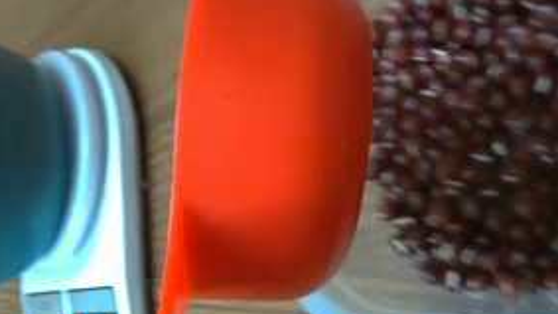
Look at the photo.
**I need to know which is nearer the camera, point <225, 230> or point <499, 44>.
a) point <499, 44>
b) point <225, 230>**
b)

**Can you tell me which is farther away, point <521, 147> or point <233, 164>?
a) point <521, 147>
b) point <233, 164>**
a)

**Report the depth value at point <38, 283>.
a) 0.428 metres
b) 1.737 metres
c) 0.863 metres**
a)

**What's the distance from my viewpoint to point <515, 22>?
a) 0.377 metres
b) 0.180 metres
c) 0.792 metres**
b)

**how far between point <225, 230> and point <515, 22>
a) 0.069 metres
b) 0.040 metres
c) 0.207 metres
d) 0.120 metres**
d)

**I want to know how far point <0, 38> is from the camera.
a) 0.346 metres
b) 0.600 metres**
b)

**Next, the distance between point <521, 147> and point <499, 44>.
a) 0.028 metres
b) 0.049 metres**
a)

